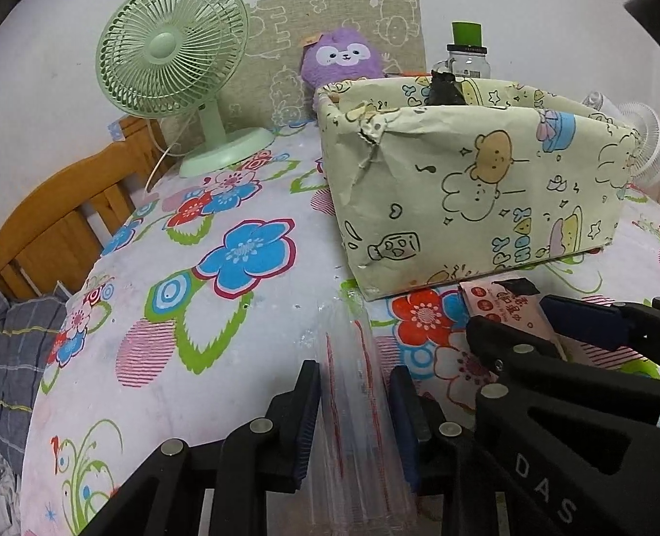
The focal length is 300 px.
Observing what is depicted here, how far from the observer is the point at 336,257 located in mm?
194

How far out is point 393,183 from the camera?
106 mm

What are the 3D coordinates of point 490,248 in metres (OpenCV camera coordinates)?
(0.082, -0.012, 0.136)

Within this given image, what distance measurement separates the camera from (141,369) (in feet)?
0.50

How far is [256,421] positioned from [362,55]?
52.2 centimetres

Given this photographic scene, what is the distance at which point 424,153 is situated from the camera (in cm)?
10.0

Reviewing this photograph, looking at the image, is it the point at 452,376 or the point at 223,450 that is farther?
the point at 452,376

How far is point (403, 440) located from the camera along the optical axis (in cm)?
7.1

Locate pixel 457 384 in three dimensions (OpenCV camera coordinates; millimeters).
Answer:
(55, 51, 114)

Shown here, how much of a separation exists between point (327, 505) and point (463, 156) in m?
0.14

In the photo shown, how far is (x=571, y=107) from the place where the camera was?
146mm

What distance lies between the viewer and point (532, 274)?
15.1 centimetres

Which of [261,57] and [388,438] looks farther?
[261,57]

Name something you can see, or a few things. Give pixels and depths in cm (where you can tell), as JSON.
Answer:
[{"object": "purple plush toy", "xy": [343, 56], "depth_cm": 40.0}, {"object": "cartoon-print box", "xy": [471, 189], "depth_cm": 11.3}, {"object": "green lid", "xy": [467, 34]}, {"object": "flowered tablecloth", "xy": [166, 305], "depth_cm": 19.2}, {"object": "green desk fan", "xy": [171, 54]}]

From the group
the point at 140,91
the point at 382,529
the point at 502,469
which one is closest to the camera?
the point at 502,469

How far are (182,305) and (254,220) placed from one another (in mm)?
101

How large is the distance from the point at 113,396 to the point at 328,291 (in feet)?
0.51

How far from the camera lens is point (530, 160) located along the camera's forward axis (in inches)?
4.08
